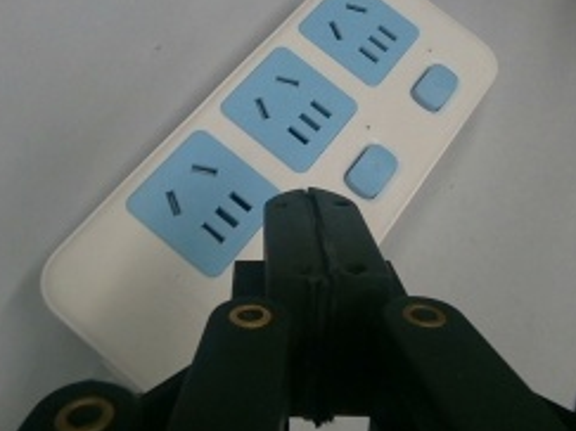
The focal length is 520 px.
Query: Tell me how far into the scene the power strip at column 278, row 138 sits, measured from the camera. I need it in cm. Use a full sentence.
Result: Looking through the camera, the power strip at column 278, row 138 is about 16.2cm away.
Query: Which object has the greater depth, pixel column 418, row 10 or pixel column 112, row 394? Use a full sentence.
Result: As for pixel column 418, row 10 and pixel column 112, row 394, the farther away is pixel column 418, row 10.
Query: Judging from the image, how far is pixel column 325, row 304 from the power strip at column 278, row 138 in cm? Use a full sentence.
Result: distance from pixel column 325, row 304 to the power strip at column 278, row 138 is roughly 9.2cm
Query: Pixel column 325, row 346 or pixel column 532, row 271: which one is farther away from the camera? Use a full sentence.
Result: Comparing how far pixel column 325, row 346 and pixel column 532, row 271 are from the camera, the farther is pixel column 532, row 271.
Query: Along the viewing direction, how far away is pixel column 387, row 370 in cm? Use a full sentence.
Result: From where the picture was taken, pixel column 387, row 370 is about 7.2cm away.
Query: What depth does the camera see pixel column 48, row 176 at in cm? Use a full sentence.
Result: Along the camera's viewing axis, pixel column 48, row 176 is 17.3cm out.
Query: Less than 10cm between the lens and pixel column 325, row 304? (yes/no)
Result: Yes.
